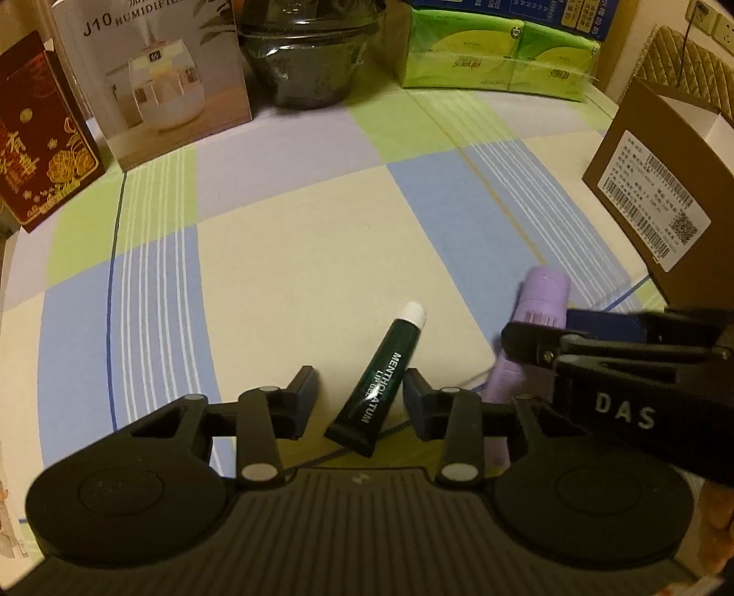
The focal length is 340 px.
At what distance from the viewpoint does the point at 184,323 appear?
0.570 ft

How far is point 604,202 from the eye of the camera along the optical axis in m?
0.229

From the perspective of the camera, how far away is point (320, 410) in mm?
156

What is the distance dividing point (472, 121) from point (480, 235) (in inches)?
5.48

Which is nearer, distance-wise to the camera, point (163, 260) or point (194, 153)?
point (163, 260)

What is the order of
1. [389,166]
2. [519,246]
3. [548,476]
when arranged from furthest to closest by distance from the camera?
1. [389,166]
2. [519,246]
3. [548,476]

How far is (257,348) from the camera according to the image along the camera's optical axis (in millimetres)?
169

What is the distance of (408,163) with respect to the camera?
9.44 inches

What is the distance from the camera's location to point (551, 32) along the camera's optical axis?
241 mm

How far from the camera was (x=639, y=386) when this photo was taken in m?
0.064

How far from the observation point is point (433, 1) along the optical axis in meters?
0.214

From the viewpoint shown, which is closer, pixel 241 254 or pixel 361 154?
pixel 241 254

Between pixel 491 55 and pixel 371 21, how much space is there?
0.446 feet

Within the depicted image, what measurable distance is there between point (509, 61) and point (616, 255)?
22.6 cm

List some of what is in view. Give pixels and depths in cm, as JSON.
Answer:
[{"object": "brown box", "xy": [642, 192], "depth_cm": 18.6}, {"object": "green tube", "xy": [388, 370], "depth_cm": 15.2}, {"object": "checked cloth", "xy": [297, 257], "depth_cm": 19.6}]

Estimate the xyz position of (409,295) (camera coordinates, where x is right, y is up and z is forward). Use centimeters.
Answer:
(2.7, -0.2, 18.7)

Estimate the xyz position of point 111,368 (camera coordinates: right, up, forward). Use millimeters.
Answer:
(-145, -45, 157)

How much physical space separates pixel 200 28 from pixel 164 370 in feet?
0.763
